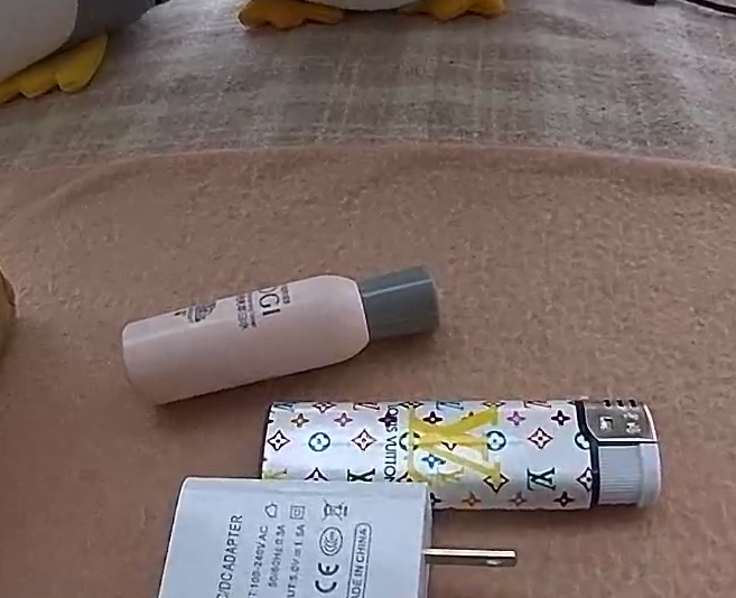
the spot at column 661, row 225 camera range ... 0.18m
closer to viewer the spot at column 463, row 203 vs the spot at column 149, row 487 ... the spot at column 149, row 487
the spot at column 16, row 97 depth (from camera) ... 0.28m
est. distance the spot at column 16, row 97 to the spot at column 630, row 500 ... 0.29m
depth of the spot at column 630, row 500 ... 0.13m
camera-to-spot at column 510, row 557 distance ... 0.12m
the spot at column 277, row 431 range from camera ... 0.14m
